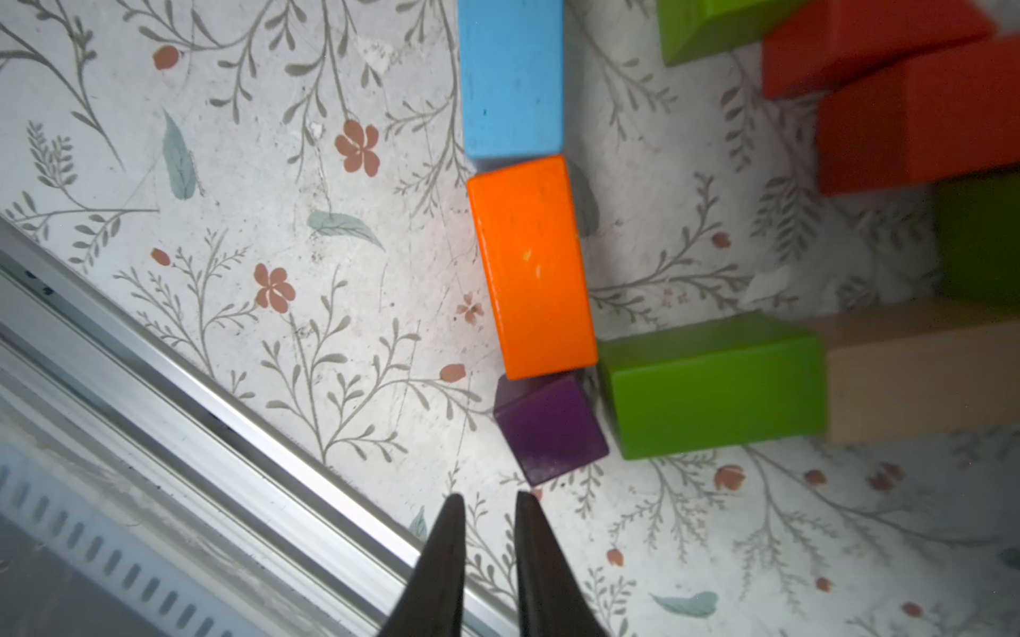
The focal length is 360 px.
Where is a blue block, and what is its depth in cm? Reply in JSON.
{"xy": [511, 32], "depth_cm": 9.6}
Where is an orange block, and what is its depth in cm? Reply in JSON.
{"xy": [522, 200], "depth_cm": 10.3}
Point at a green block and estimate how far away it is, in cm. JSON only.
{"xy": [717, 383], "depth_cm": 10.8}
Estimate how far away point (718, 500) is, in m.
0.15
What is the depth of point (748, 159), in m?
0.12
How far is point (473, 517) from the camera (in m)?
0.16
